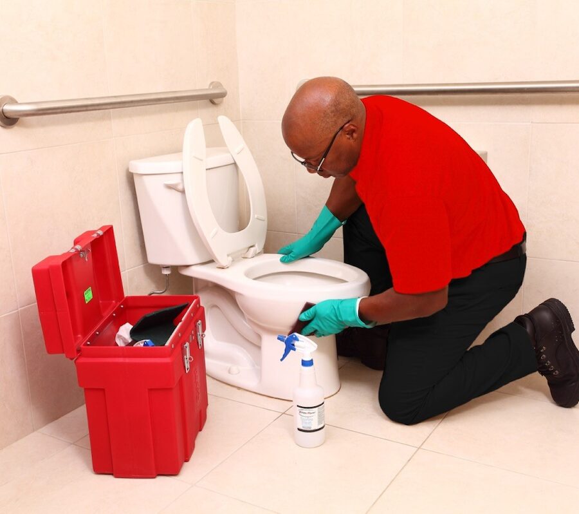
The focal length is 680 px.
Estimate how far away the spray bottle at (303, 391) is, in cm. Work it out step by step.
Endpoints: (295, 332), (314, 448)
Physical span ≈ 27.5 cm
Span in the image = sqrt((314 - 295)^2 + (448 - 332)^2) = 118 px
Depth = focal length * physical span / span in the image = 680 * 27.5 / 118 = 158.5 cm
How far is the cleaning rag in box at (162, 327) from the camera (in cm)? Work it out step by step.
Endpoints: (130, 344), (187, 304)
Physical span ≈ 17.0 cm
Span in the image = sqrt((187 - 130)^2 + (344 - 304)^2) = 70 px
Depth = focal length * physical span / span in the image = 680 * 17.0 / 70 = 165.1 cm
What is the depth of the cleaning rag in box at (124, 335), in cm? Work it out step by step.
Endpoints: (125, 323), (125, 346)
Physical span ≈ 5.6 cm
Span in the image = 346 - 323 = 23 px
Depth = focal length * physical span / span in the image = 680 * 5.6 / 23 = 165.6 cm
